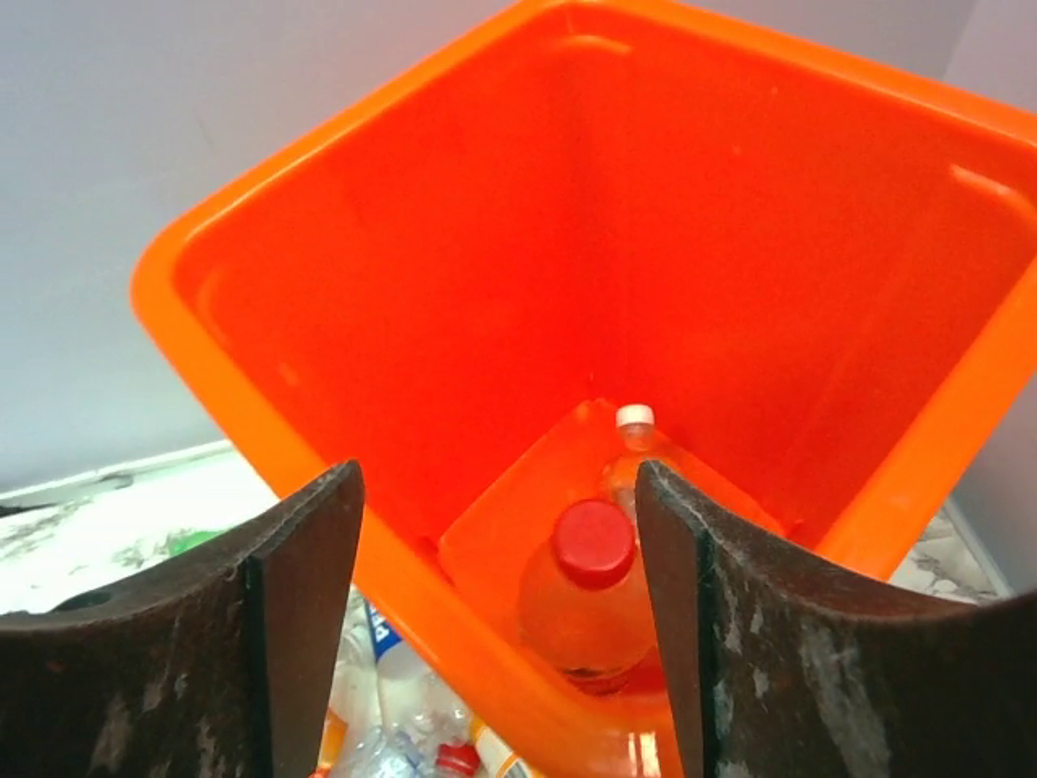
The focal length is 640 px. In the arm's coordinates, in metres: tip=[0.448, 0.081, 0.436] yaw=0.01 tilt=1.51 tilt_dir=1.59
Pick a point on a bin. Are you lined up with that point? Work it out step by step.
Bin: at (757, 234)
Where the gripper would land if lowered vertically: (522, 541)
Offset right in the picture ≈ 0.123 m
Offset up in the picture ≈ 0.211 m
Picture right, in the arm's axes = (cos(yaw), sin(yaw)) = (cos(0.01), sin(0.01)) = (1.000, 0.010)
Picture up, in the arm's axes = (-sin(yaw), cos(yaw)) = (-0.010, 1.000)
Move = offset right × picture right + offset up × picture up = 0.123 × (1.000, 0.010) + 0.211 × (-0.010, 1.000) = (0.121, 0.212) m
Target = tip + move = (0.448, 0.081) + (0.121, 0.212) = (0.569, 0.293) m
Length of the move = √(0.121² + 0.212²) = 0.244 m
Lined up (within 0.02 m)? 0.244 ≥ 0.02, so no
